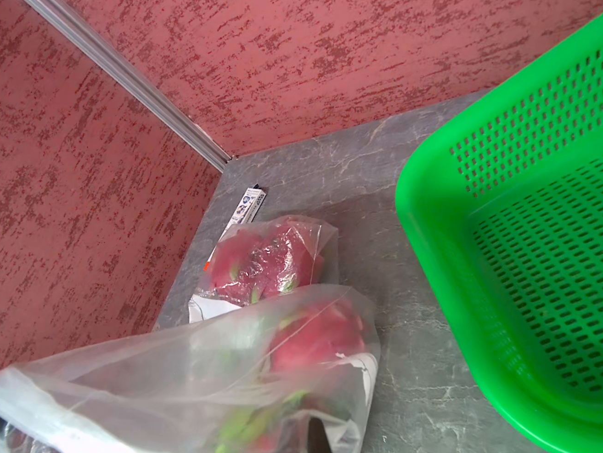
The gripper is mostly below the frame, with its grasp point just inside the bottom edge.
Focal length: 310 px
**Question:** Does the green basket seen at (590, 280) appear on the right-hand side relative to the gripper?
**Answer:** yes

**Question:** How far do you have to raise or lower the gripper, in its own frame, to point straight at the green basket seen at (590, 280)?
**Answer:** down 4.0 cm

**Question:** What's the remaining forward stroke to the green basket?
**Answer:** roughly 16.4 cm

